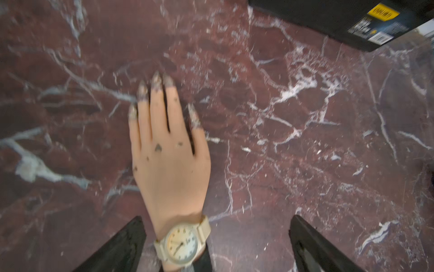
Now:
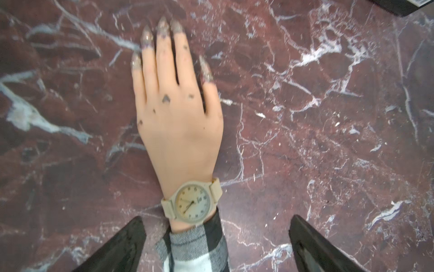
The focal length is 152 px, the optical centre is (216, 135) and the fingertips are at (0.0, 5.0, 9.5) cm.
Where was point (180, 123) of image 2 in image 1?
[171, 169]
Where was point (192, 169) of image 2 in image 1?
[181, 211]
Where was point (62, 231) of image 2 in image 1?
out of view
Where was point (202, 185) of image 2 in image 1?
[191, 226]
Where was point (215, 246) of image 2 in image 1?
out of view
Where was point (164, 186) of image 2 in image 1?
[156, 228]
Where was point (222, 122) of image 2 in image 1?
[209, 163]
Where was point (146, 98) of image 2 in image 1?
[140, 146]
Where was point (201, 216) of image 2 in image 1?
[190, 257]
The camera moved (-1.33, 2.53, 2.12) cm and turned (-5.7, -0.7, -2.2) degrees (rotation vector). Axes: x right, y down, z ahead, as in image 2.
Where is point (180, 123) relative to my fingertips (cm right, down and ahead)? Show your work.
Match in image 1: (171, 169)
Lens distortion: small, but non-square pixels can throw off triangulation
Depth by eye ≈ 13.9 cm
Right of the camera = (x - centre x) · depth / focal length = (180 - 216) · 13.9 / 152 = -3.3 cm
Down from the camera = (y - centre y) · depth / focal length = (123 - 135) · 13.9 / 152 = -1.1 cm
Offset = (right, down, depth) - fingertips = (-3.3, -1.1, 13.9) - (0.0, 5.0, 9.5) = (-3.3, -6.1, 4.4) cm
Between the fingers? no
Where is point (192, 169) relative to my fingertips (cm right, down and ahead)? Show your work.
Match in image 1: (181, 211)
Lens distortion: small, but non-square pixels can throw off triangulation
Depth by eye ≈ 13.8 cm
Right of the camera ≈ -2.2 cm
Down from the camera ≈ 2.9 cm
Offset = (right, down, depth) - fingertips = (-2.2, 2.9, 13.8) - (0.0, 5.0, 9.5) = (-2.2, -2.1, 4.3) cm
Between the fingers? no
